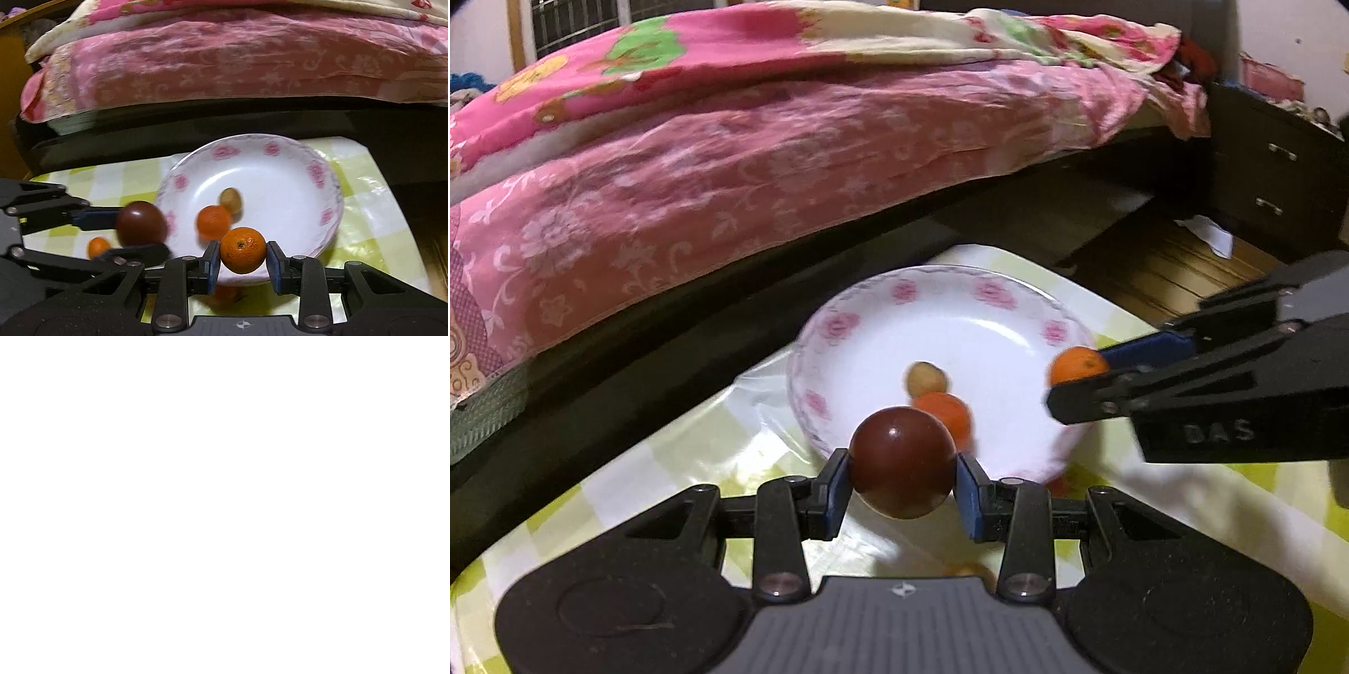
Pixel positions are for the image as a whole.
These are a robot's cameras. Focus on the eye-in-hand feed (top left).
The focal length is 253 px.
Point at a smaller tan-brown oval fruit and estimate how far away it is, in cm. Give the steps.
Position in the image: (230, 201)
Opposite edges: (222, 190), (241, 211)
Span in the image = √((241 − 222)² + (211 − 190)²) = 28 px
True span ≈ 2.7 cm
Depth = focal length × true span / span in the image = 253 × 2.7 / 28 = 24.4 cm
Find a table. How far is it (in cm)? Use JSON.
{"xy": [372, 218], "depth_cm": 23.4}
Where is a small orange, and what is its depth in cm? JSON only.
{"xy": [243, 250], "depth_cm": 14.2}
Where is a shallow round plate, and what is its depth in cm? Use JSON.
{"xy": [314, 171], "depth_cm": 25.9}
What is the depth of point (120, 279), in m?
0.079
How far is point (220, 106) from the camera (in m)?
0.307
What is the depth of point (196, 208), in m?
0.265
